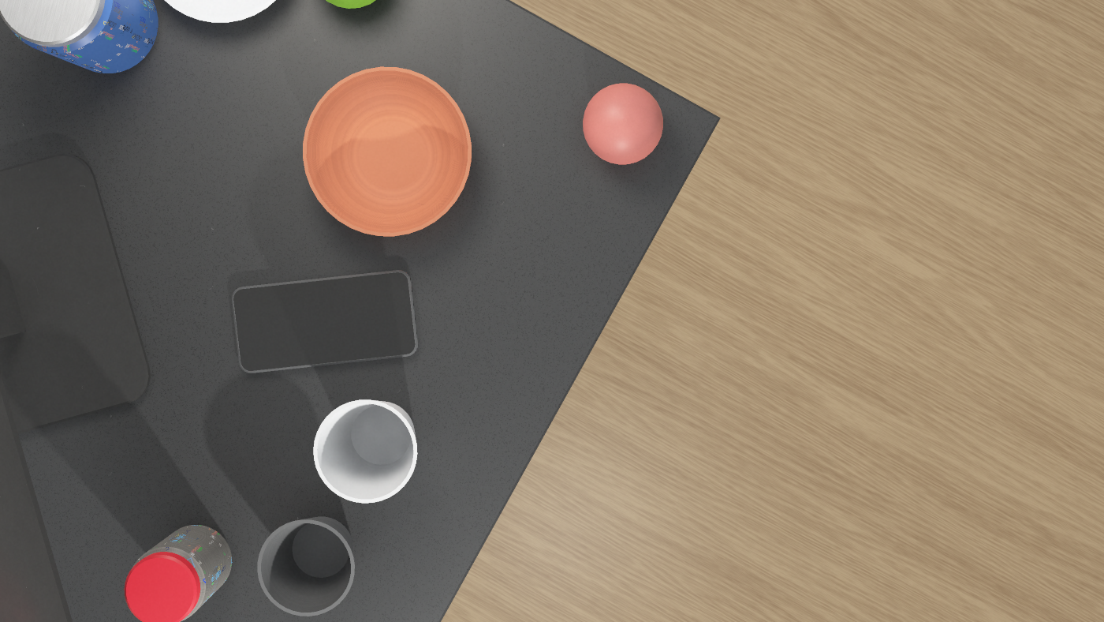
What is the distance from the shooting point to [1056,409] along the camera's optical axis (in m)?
2.145

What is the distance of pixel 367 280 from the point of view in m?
1.183

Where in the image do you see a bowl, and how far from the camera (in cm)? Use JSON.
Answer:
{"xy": [386, 151], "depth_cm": 118.3}

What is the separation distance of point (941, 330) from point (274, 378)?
4.147ft

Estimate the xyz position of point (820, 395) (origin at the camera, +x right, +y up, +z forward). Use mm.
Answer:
(414, -131, 2145)

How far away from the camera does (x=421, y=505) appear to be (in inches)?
47.21

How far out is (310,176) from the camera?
3.756ft

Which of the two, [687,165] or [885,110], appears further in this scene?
[885,110]

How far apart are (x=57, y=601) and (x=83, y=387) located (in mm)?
195

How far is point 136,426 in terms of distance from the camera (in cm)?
119.7

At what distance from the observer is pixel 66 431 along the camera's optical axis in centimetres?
119.7

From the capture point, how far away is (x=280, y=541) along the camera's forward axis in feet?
3.797

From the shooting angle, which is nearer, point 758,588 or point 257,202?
point 257,202

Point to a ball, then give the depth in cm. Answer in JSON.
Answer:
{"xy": [622, 123], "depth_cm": 111.9}

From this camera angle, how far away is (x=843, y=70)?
2.125 m

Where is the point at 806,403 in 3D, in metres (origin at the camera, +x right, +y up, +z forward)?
(0.393, -0.143, 2.146)

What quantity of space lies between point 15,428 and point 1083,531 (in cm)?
165.7

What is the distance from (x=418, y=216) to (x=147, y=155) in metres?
0.240

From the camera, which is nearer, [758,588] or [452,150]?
[452,150]
